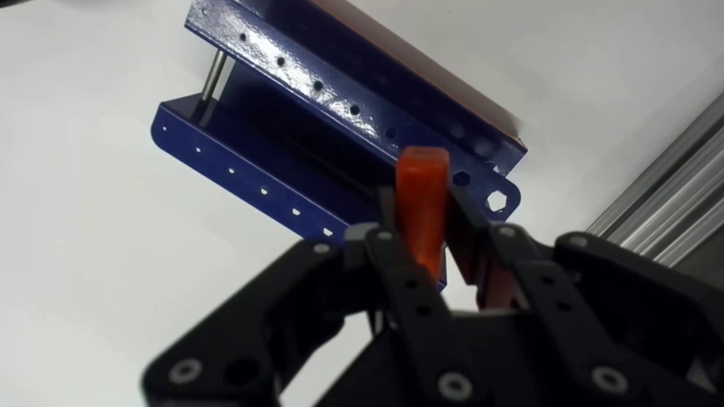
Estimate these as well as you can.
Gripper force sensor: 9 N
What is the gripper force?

The gripper force is 9 N.

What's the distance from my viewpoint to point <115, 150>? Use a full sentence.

The camera sees point <115, 150> at a depth of 37.2 centimeters.

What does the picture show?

A black gripper holds an orange object in front of a dark blue metal frame with holes, on a white surface.

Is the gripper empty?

No, it's holding something.

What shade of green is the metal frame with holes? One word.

Blue

